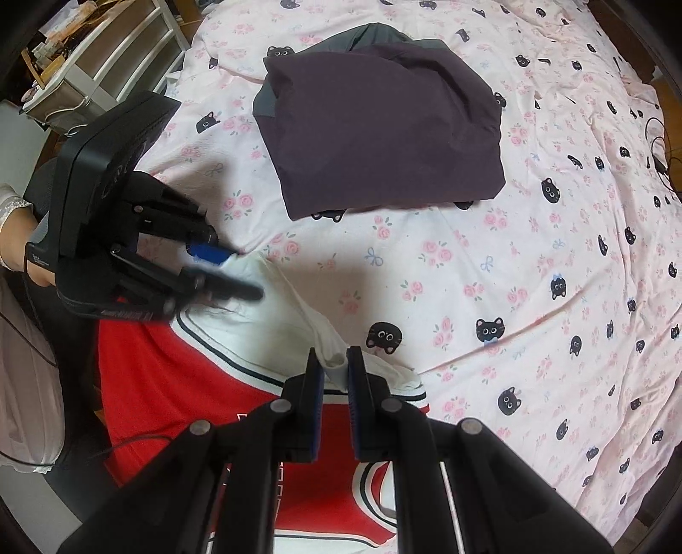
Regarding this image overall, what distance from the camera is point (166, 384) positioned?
0.20 meters

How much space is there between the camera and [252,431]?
6.7 centimetres

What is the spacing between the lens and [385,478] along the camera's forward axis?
0.22m

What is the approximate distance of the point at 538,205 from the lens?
23.3cm

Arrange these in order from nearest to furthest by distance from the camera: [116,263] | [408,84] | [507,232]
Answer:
[116,263] < [408,84] < [507,232]

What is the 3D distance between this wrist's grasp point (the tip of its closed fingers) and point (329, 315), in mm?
92

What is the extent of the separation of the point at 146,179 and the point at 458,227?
10.97 inches

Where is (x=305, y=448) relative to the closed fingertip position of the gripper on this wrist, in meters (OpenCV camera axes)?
(-0.010, 0.012, -0.061)

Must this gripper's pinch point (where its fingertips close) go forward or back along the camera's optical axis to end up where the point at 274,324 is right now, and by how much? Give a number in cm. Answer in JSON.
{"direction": "forward", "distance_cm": 7.7}

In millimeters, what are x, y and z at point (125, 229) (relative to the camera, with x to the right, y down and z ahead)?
(-141, -39, 132)

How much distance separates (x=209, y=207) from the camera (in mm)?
212

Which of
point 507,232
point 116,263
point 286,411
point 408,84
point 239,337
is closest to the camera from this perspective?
point 286,411

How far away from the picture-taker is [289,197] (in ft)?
0.62

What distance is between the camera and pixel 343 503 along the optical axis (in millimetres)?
205

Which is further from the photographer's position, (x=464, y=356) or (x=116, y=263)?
(x=464, y=356)

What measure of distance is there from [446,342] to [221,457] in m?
0.21

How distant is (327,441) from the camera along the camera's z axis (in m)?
0.21

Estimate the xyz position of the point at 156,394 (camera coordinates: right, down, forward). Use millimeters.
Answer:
(-173, 104, 197)

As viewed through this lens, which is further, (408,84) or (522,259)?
(522,259)

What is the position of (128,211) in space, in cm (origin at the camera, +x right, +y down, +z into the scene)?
(-14.2, -5.2, 13.4)

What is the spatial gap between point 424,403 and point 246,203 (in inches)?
9.56

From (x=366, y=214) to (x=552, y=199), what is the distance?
253mm

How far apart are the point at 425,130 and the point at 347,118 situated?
5.6cm

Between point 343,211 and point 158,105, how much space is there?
0.557ft

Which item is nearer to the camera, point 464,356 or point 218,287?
point 218,287

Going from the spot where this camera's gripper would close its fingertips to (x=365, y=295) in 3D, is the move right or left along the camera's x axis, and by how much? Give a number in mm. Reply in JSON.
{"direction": "right", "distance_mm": 25}

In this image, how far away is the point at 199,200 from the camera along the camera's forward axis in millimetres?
212
